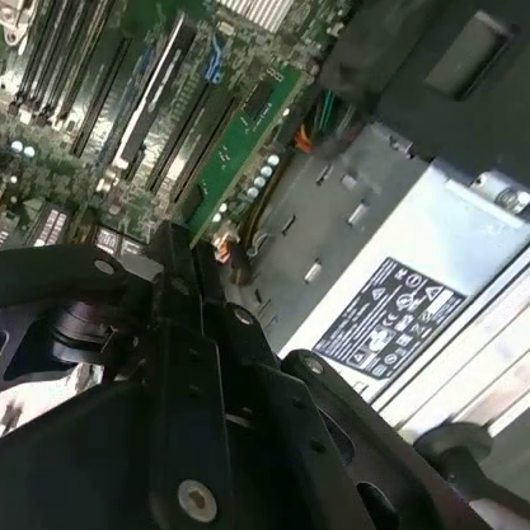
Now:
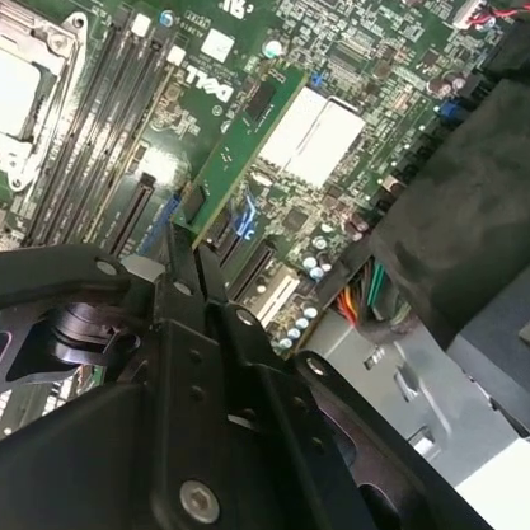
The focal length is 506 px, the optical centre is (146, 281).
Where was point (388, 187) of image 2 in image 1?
[335, 33]
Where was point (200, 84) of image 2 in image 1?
out of view
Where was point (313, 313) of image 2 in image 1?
[275, 160]
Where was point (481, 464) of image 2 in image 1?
[401, 199]
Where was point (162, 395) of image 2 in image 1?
on the gripper
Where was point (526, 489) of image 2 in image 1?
[438, 222]
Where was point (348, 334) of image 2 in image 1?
[305, 170]
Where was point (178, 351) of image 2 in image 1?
on the gripper
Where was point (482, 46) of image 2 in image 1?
out of view
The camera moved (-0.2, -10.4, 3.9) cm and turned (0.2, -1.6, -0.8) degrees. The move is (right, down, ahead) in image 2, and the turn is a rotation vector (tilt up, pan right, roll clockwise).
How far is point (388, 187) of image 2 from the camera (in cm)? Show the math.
In image 1: (335, 33)
Lens distortion: small
Corrected for the turn = (335, 33) rotated by (-0.2, 1.6, 0.8) degrees = (354, 35)
Parallax in y = 35 - 187 = -152 px
Pixels from centre = 35 - 281 = -246 px
Depth = (focal length · move down - pixels from centre · move ahead) / parallax = (506 · (-10.4) - (-246) · 3.9) / (-152) = (-5262.4 - (-959.4)) / (-152) = -4303 / (-152) = 28.3 cm
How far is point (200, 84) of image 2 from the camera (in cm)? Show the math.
In image 1: out of view, so can't triangulate
Depth ≈ 26.1 cm
